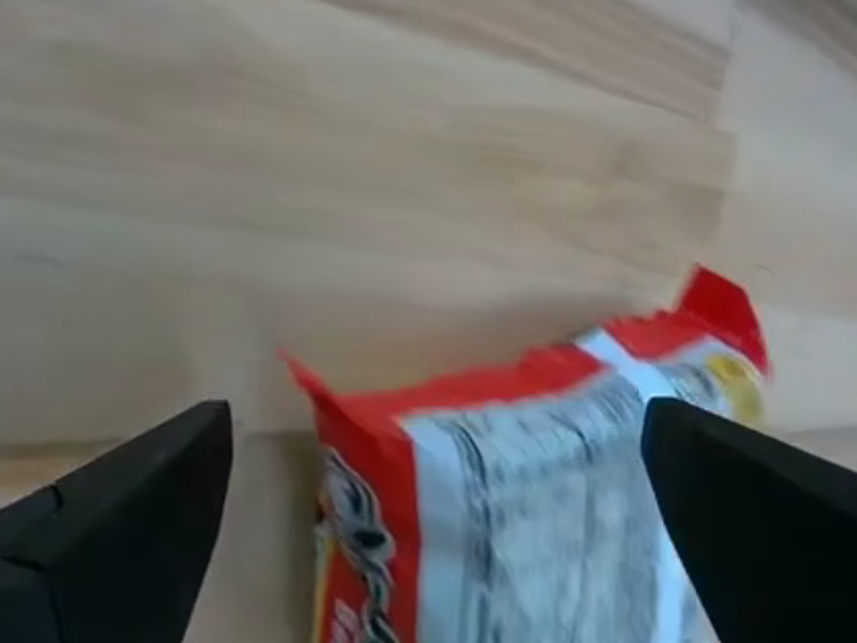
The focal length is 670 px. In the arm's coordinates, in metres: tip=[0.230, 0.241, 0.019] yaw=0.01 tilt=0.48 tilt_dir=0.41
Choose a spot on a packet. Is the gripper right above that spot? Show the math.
Packet: pixel (520, 510)
Going straight down, the gripper lands at: (442, 425)
Gap right in the image ≈ 0.006 m
Gap up in the image ≈ -0.010 m
Image right, in the arm's axes = (cos(yaw), sin(yaw)) = (cos(0.01), sin(0.01)) = (1.000, 0.010)
Image up, in the arm's axes = (-sin(yaw), cos(yaw)) = (-0.010, 1.000)
Move = gap right · image right + gap up · image up = 0.006 · (1.000, 0.010) + (-0.010) · (-0.010, 1.000) = (0.006, -0.010) m
New position = tip + move = (0.230, 0.241) + (0.006, -0.010) = (0.236, 0.231) m
Length of the move = √(0.006² + (-0.010)²) = 0.012 m
Lined up (within 0.02 m)? 0.012 < 0.02, so yes
